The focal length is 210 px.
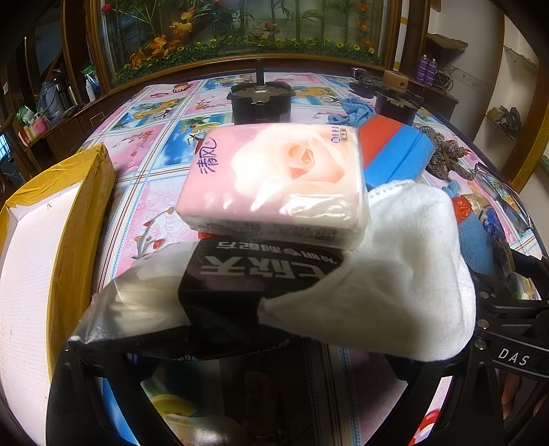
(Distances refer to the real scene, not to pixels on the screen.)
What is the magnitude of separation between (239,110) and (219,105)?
0.537ft

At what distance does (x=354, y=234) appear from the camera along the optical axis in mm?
68

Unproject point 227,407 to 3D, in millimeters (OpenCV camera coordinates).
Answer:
(-24, 89, 77)

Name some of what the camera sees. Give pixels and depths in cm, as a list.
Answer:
- black-banded tissue pack [220, 285]: 5.4 cm

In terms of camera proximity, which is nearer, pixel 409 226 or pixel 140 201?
pixel 409 226

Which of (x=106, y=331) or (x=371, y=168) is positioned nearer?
(x=106, y=331)

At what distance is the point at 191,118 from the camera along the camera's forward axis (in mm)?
264

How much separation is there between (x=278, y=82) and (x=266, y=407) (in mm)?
266

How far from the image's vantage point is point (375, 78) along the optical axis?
37.8 cm

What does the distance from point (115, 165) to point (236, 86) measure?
17.7 centimetres

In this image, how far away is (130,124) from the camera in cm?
27.9

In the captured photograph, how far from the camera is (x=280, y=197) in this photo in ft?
0.246

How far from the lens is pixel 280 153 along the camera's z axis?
83mm

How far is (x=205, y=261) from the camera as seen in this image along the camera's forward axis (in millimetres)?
62

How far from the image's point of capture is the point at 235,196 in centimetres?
7.9

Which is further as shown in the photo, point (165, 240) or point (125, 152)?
point (125, 152)

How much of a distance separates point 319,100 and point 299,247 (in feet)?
1.115

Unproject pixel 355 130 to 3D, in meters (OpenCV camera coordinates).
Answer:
(0.037, -0.046, 0.083)
